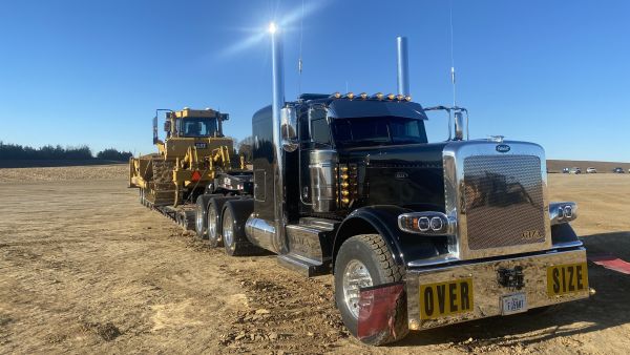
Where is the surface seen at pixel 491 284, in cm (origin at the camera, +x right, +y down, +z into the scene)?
(147, 88, 423)

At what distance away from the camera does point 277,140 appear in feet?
22.1

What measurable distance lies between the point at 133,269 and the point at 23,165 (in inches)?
2471

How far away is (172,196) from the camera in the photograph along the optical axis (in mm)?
13531

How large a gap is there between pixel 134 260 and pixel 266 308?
3.80m

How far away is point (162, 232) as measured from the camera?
12.3 metres

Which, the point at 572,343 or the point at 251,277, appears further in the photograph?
the point at 251,277

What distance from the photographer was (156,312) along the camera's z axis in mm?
5602

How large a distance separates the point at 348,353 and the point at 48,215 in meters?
14.8

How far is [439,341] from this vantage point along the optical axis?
15.1 feet

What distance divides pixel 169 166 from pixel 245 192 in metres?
4.45

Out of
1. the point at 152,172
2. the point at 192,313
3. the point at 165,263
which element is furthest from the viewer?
the point at 152,172

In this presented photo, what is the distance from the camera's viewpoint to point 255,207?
318 inches

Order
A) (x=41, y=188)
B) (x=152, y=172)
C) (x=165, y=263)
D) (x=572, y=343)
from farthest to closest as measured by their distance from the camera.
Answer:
(x=41, y=188) → (x=152, y=172) → (x=165, y=263) → (x=572, y=343)

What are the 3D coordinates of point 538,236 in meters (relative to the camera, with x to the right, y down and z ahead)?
(1.99, 0.53, 4.56)

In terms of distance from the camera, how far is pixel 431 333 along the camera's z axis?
481cm

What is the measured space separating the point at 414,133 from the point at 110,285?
4.51m

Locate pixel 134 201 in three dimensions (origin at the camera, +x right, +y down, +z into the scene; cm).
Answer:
(-823, 108, 2333)

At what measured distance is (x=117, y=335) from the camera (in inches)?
190

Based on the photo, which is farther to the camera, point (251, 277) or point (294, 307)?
point (251, 277)

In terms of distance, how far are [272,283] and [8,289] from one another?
3.41 m

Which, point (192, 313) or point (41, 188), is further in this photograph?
point (41, 188)

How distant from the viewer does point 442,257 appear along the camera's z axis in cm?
425
